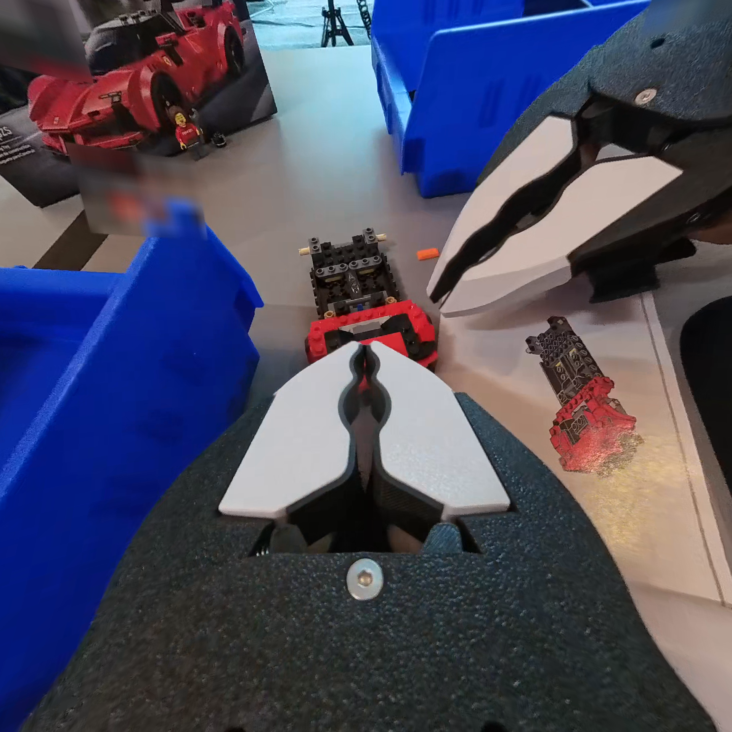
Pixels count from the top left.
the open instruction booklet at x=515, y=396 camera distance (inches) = 6.7
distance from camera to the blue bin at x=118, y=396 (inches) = 3.4
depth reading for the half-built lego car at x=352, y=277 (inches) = 8.3
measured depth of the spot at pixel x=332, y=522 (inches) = 2.9
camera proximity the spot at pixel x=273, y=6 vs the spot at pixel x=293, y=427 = spot at pixel x=293, y=427
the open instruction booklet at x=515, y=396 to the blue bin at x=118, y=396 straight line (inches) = 6.8
